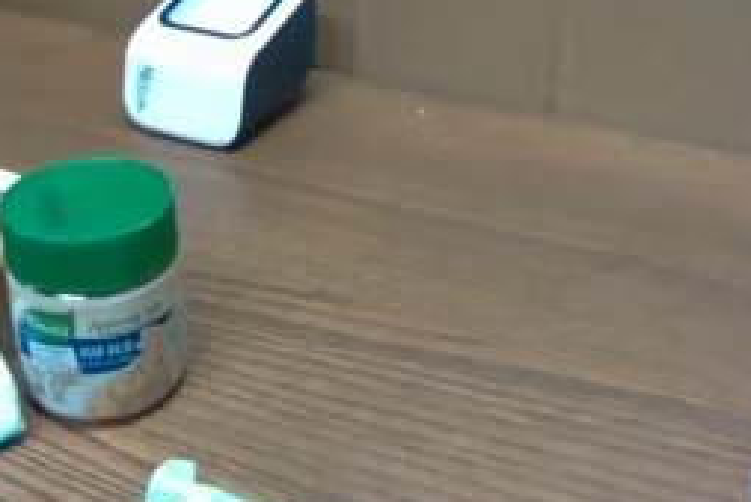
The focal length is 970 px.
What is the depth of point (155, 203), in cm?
36.1
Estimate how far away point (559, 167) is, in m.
0.571
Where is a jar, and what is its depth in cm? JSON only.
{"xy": [90, 233], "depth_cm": 34.2}
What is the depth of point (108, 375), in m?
0.359
